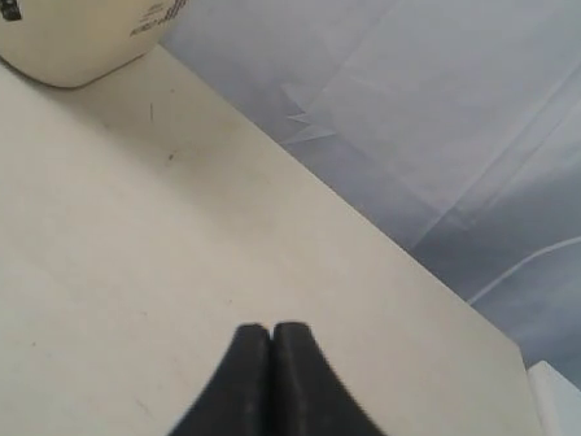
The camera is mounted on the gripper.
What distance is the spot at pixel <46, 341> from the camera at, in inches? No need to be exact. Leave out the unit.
13
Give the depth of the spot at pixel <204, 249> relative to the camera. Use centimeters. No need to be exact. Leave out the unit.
47
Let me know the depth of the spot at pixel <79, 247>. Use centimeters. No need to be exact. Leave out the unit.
39
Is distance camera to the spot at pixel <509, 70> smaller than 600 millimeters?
no
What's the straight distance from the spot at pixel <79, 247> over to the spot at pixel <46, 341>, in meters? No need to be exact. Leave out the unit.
0.08
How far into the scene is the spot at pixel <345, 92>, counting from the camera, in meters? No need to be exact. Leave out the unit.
0.79
